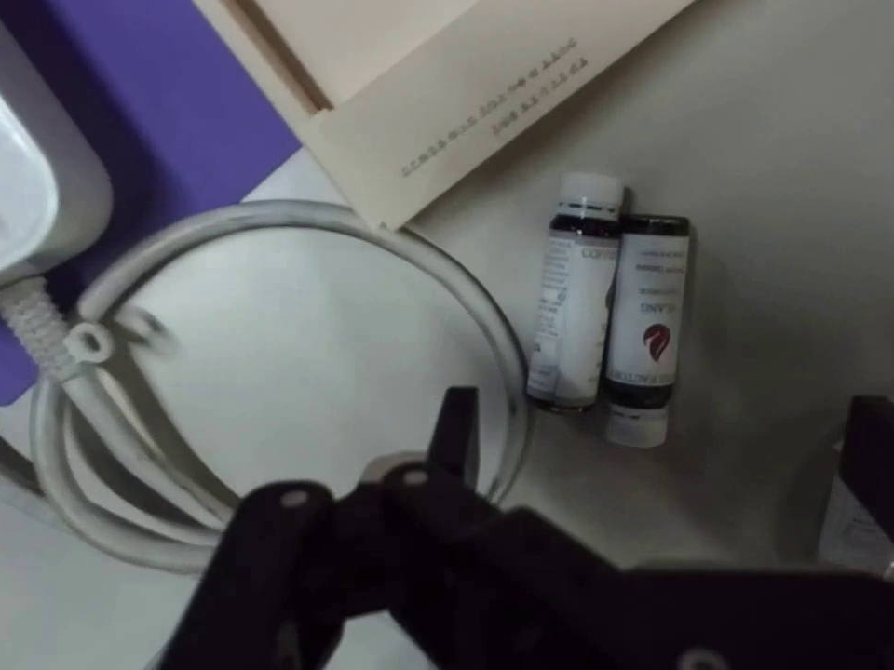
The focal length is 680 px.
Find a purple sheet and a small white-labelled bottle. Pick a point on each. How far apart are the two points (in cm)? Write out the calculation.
Purple sheet: pixel (187, 133), depth ≈ 20.7 cm
Small white-labelled bottle: pixel (656, 235), depth ≈ 21.9 cm
Gap in the image plane ≈ 14.7 cm
Depth gap = 21.9 - 20.7 = 1.2 cm
Distance = √(gap in the image plane² + depth gap²) = √(14.7² + 1.2²) = 14.7 cm
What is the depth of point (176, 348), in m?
0.218
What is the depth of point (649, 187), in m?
0.240
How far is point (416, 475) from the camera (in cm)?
11.5
